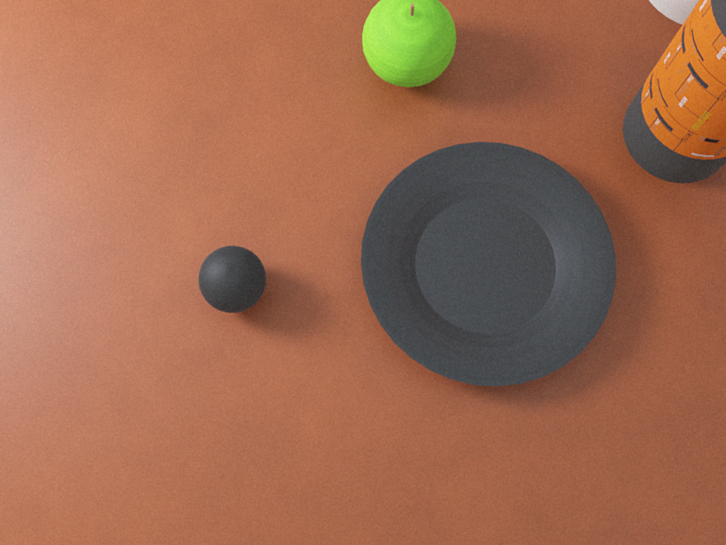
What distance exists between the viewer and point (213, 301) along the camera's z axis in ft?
1.651

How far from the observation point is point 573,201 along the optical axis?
54.0 centimetres

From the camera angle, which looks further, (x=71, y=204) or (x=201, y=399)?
(x=71, y=204)

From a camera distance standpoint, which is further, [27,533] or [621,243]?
[621,243]

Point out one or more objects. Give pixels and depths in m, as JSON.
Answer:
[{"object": "plate", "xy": [488, 264], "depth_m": 0.538}]

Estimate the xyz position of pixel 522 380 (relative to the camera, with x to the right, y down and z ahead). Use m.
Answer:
(0.099, 0.067, 0.504)

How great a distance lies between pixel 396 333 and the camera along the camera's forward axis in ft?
1.683

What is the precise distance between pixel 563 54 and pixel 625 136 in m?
0.076

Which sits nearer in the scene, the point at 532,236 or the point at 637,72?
the point at 532,236

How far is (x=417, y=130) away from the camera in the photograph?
1.867 feet

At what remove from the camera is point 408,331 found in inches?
20.29

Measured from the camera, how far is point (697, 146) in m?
0.505

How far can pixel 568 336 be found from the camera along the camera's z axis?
515 millimetres

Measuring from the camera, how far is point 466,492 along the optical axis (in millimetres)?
501

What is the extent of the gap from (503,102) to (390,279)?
0.514ft

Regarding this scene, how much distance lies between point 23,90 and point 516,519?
44.4cm

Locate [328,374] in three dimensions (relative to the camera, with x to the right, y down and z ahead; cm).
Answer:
(-2.2, 6.5, 52.2)

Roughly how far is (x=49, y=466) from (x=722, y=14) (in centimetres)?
46.4
